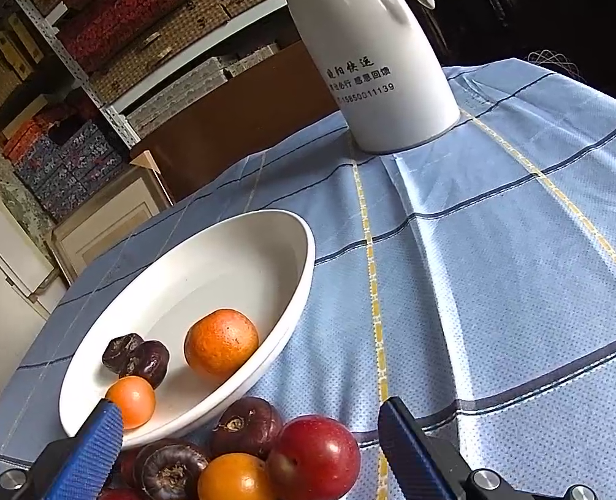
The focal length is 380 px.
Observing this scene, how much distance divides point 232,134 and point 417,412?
1184 millimetres

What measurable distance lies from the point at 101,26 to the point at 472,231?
1.23m

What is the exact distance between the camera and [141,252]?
0.59m

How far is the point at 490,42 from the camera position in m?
1.87

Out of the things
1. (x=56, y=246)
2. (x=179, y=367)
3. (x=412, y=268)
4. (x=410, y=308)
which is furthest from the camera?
(x=56, y=246)

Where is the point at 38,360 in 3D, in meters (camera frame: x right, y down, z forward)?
(-0.414, 0.162, 0.457)

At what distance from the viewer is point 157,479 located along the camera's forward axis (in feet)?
0.52

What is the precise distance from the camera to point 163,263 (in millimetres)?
390

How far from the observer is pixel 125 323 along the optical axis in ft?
1.17

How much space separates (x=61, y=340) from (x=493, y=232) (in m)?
0.57

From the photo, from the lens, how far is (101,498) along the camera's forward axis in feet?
0.48

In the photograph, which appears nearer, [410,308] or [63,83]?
[410,308]

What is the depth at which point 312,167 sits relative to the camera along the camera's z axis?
0.49 m

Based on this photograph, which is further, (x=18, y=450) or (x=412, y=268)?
(x=18, y=450)

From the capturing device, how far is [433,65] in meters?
0.37

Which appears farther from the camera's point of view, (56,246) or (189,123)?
(56,246)

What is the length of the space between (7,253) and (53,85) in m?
0.79

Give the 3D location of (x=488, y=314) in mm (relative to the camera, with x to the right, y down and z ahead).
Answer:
(98, 31, 186)

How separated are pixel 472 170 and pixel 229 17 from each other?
41.17 inches

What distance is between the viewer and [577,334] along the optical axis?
0.14 m

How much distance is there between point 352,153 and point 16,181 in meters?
1.61

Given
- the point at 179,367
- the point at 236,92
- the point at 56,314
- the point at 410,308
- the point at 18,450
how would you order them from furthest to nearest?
the point at 236,92 → the point at 56,314 → the point at 18,450 → the point at 179,367 → the point at 410,308

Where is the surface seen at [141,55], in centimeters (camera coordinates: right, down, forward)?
(-51.8, -67.3, 105.6)
